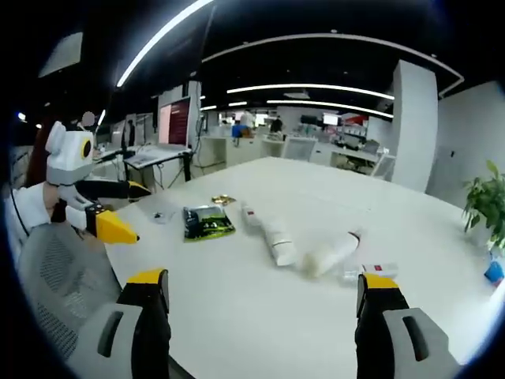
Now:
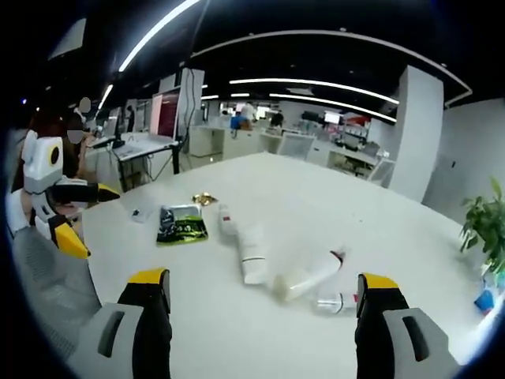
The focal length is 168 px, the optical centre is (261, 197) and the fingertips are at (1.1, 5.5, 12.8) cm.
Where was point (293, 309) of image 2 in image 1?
[322, 284]
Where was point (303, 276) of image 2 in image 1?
[328, 254]
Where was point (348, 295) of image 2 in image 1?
[369, 266]
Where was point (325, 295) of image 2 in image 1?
[350, 268]
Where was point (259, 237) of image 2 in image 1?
[282, 226]
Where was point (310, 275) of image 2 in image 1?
[333, 253]
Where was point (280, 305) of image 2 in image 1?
[310, 280]
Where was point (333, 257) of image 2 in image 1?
[351, 237]
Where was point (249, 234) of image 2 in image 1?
[273, 224]
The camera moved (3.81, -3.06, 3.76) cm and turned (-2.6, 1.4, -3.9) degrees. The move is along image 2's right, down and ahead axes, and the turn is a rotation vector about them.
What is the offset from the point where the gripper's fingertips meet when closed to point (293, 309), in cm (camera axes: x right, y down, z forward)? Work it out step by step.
In image 1: (322, 284)
Lens distortion: too large to triangulate
Depth ≈ 21.0 cm
Right of the camera ≈ 4.8 cm
Down from the camera ≈ 17.1 cm
Offset = (right, down, depth) - fingertips = (4.8, 17.1, 21.0) - (1.1, 5.5, 12.8) = (3.7, 11.6, 8.2) cm
Between the fingers? no
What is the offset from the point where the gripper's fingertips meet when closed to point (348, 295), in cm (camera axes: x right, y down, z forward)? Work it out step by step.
In image 1: (369, 266)
Lens distortion: too large to triangulate
Depth ≈ 20.4 cm
Right of the camera ≈ 13.6 cm
Down from the camera ≈ 15.4 cm
Offset = (right, down, depth) - fingertips = (13.6, 15.4, 20.4) - (1.1, 5.5, 12.8) = (12.5, 9.9, 7.6) cm
Between the fingers? no
